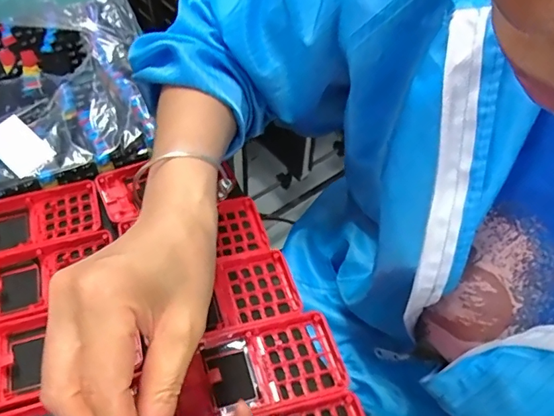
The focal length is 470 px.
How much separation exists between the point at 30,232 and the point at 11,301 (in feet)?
0.21

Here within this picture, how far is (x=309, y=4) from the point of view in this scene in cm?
32.6

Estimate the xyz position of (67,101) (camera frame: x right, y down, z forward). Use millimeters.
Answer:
(-237, -121, 517)

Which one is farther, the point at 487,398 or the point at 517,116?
the point at 487,398

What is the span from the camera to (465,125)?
22.7cm

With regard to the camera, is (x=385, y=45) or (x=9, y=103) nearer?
(x=385, y=45)

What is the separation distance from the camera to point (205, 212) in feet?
0.89

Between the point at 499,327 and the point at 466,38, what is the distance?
14.7cm

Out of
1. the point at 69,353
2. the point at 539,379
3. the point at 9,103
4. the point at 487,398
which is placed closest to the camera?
the point at 69,353

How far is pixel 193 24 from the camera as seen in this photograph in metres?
0.38

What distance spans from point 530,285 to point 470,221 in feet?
0.14

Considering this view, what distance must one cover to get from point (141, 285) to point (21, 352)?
195mm

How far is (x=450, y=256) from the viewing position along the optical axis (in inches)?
9.86

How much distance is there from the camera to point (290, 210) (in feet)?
4.32

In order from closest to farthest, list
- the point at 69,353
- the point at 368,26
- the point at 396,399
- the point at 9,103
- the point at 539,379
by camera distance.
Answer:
the point at 69,353 → the point at 539,379 → the point at 368,26 → the point at 396,399 → the point at 9,103

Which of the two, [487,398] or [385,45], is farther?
[385,45]

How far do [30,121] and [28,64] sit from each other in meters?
0.13

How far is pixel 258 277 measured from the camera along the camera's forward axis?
0.39 metres

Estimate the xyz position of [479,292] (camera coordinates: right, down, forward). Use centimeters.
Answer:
(11.0, 4.6, 26.1)

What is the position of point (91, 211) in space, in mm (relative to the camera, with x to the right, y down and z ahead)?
(-172, 3, 423)

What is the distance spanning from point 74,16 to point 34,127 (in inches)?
8.57

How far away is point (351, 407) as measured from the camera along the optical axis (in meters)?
0.32

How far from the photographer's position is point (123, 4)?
64.3 centimetres
